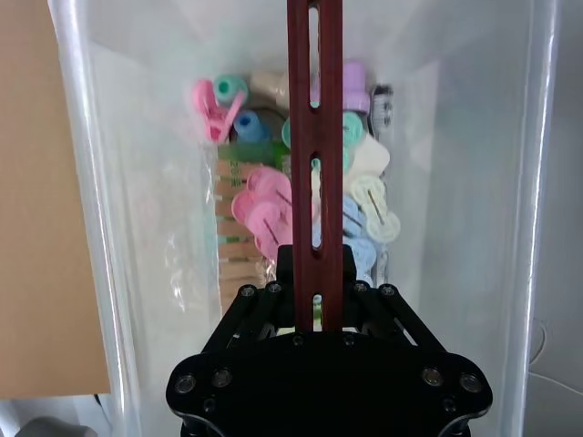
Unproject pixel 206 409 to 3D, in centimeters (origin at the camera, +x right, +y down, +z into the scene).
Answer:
(-2.3, 5.3, 10.0)

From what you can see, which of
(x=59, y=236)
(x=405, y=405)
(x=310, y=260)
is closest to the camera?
(x=405, y=405)

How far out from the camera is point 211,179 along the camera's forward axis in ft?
0.966

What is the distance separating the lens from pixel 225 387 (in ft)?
0.347

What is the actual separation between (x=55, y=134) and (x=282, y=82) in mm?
223

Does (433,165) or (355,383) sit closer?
(355,383)

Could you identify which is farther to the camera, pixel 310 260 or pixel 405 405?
pixel 310 260

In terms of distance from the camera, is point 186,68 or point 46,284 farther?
point 46,284

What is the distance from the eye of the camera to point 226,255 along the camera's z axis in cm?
29.4

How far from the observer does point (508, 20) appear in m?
0.288

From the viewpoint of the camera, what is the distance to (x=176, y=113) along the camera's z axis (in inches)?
11.60

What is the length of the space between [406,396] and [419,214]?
0.835ft

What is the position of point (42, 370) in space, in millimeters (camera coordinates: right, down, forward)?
(-301, 184, 431)

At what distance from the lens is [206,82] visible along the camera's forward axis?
0.268 m

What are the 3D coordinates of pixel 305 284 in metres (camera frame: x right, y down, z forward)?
(0.006, 0.026, 0.144)

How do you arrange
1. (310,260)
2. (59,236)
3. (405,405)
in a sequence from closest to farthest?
(405,405)
(310,260)
(59,236)

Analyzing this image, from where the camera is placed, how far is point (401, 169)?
0.319 metres

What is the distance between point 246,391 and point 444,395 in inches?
2.28

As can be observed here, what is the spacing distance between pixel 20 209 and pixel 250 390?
0.366 meters

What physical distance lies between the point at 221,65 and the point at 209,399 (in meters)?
0.251

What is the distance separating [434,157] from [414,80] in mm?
70

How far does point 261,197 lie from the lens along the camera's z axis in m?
0.274

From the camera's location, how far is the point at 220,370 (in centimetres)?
11.2
